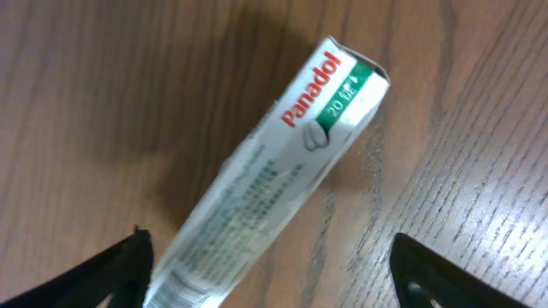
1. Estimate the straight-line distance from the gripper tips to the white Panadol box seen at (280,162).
1.4 inches
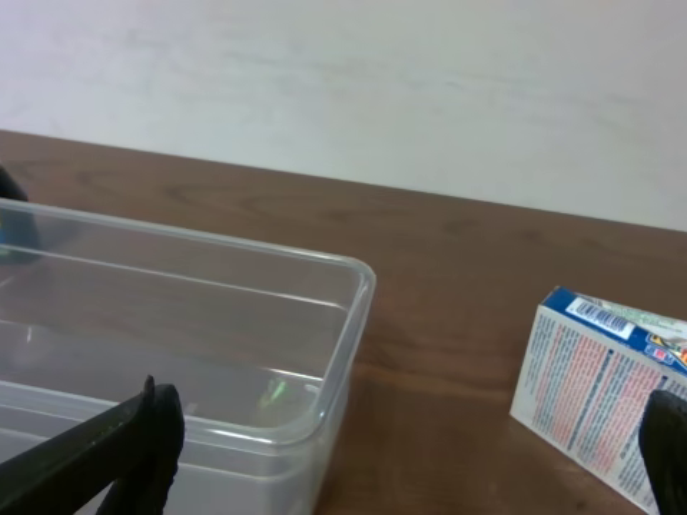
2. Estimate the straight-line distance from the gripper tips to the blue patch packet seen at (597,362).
7.2 inches
